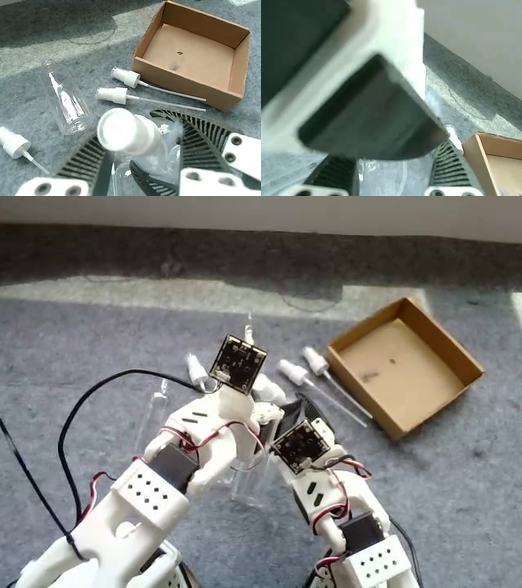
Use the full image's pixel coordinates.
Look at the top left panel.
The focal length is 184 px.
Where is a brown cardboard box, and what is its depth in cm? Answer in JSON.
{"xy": [191, 57], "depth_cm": 31.3}
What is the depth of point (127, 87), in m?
0.27
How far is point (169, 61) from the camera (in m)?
0.30
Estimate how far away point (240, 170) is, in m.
0.10
